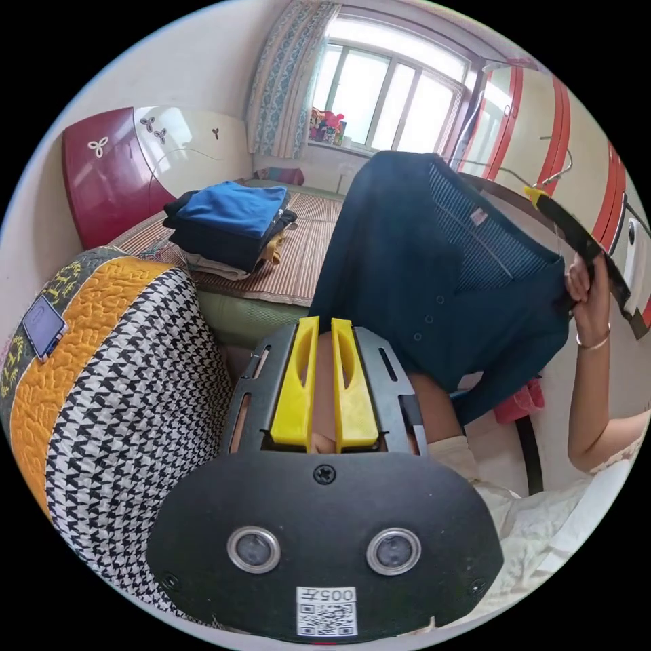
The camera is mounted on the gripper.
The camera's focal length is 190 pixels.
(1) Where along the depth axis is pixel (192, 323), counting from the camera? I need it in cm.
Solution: 38.6 cm or so.
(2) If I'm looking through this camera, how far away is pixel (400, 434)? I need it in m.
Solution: The camera is 0.063 m from pixel (400, 434).
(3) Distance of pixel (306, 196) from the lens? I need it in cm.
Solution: Around 137.0 cm.
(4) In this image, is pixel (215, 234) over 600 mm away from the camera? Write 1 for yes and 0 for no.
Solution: 0
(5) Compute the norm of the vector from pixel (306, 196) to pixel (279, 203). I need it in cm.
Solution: My estimate is 109.2 cm.
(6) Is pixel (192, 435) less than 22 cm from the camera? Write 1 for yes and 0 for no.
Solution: 0
